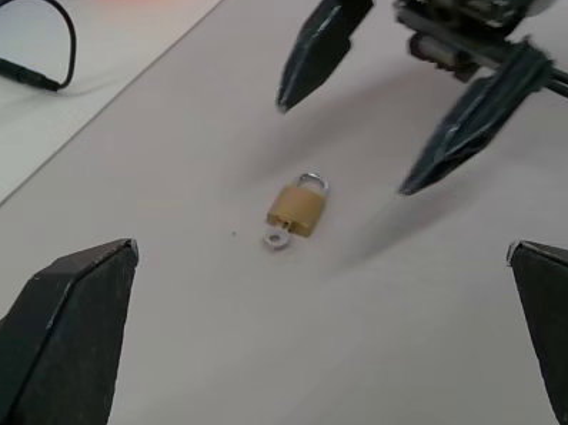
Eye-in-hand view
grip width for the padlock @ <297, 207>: 2.4 centimeters
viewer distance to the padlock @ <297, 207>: 28.8 centimeters
